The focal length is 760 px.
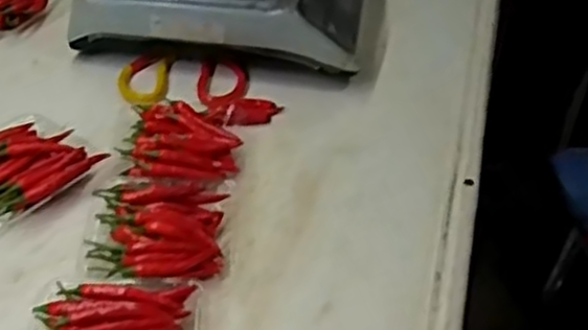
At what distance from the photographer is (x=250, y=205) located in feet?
2.278

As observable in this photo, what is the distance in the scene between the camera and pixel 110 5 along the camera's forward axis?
84.0cm

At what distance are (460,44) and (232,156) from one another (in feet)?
1.166

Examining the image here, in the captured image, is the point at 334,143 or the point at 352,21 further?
the point at 352,21

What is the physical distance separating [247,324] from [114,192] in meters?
0.172

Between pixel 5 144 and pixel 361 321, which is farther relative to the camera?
pixel 5 144

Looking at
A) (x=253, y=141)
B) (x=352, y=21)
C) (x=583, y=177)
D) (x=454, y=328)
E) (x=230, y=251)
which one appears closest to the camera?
(x=454, y=328)

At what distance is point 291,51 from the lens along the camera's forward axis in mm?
833

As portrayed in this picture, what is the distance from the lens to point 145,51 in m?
0.898

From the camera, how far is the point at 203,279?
0.614 m

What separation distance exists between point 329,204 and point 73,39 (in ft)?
1.228

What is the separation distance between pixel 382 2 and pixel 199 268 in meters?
0.556

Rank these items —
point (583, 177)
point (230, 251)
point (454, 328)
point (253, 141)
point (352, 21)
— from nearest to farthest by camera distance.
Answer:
1. point (454, 328)
2. point (230, 251)
3. point (253, 141)
4. point (352, 21)
5. point (583, 177)

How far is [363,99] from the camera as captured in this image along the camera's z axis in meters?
0.847

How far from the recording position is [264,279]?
0.628 m

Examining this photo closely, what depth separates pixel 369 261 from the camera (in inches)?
25.89

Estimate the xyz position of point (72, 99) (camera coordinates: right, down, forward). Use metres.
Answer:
(-0.246, -0.072, 0.821)

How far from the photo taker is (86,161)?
0.699m

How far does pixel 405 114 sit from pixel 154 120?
0.266 metres

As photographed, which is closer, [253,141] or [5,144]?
[5,144]

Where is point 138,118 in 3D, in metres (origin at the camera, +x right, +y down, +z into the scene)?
(-0.161, -0.048, 0.774)

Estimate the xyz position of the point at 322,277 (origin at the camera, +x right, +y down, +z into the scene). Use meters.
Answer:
(0.023, 0.093, 0.639)

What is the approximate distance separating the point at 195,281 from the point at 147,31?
0.358 metres
